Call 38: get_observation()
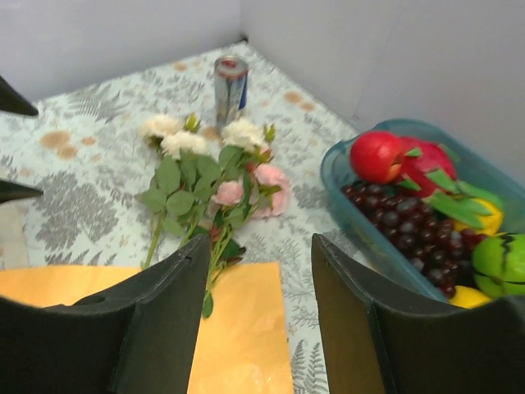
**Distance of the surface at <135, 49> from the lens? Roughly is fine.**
690 millimetres.

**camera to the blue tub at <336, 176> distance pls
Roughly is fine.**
472 millimetres.

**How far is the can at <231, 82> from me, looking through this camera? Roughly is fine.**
484 millimetres.

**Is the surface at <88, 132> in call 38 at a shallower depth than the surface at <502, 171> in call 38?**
No.

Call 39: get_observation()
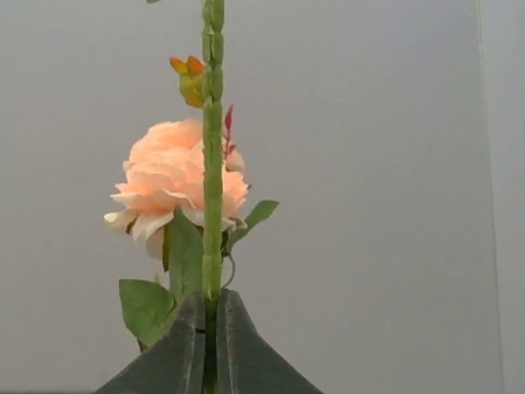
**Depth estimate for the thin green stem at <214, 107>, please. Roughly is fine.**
141 millimetres.

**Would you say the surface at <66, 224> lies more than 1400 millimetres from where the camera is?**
No.

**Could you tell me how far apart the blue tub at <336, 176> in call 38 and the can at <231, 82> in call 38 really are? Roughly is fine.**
210 millimetres.

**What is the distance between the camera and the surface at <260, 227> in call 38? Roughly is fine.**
479 millimetres.

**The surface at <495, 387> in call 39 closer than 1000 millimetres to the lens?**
Yes.

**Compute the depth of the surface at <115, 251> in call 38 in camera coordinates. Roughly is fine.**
432 millimetres.

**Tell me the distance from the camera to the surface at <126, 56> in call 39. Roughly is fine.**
597 millimetres.

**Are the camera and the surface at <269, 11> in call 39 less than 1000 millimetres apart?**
Yes.

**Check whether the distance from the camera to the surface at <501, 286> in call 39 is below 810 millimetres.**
Yes.

